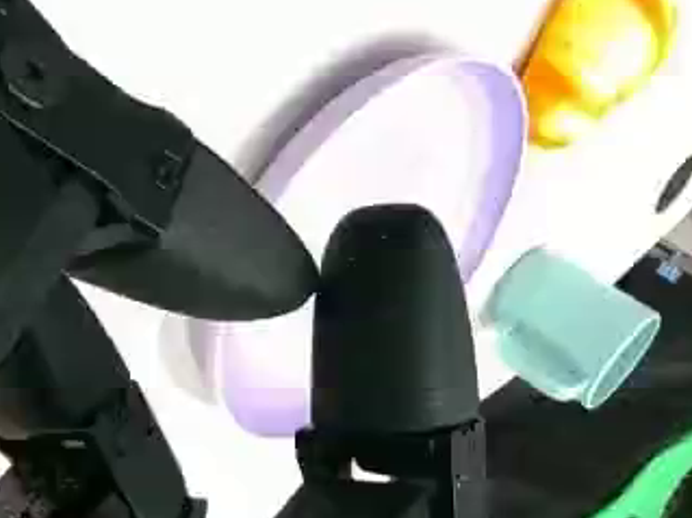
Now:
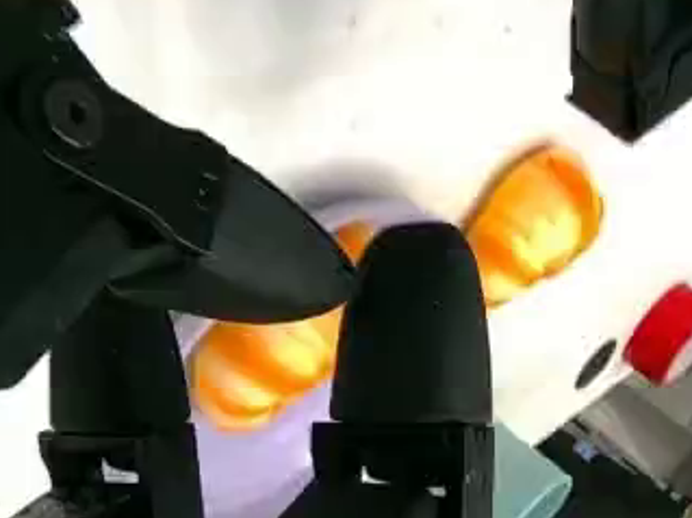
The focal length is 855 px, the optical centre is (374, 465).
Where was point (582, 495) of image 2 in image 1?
[670, 324]
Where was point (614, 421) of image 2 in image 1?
out of view
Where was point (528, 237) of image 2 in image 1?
[594, 62]
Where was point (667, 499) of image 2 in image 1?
out of view
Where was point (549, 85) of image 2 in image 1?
out of view
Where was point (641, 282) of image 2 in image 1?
out of view
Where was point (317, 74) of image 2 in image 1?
out of view
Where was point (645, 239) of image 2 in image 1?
out of view
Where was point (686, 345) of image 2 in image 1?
out of view
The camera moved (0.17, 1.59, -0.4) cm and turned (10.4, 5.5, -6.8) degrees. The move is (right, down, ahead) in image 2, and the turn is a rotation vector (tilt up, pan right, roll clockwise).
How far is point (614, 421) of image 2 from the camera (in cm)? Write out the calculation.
In image 1: out of view, so can't triangulate
Depth ≈ 206.0 cm
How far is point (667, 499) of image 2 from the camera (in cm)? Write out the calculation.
In image 1: out of view, so can't triangulate
Depth ≈ 113.1 cm
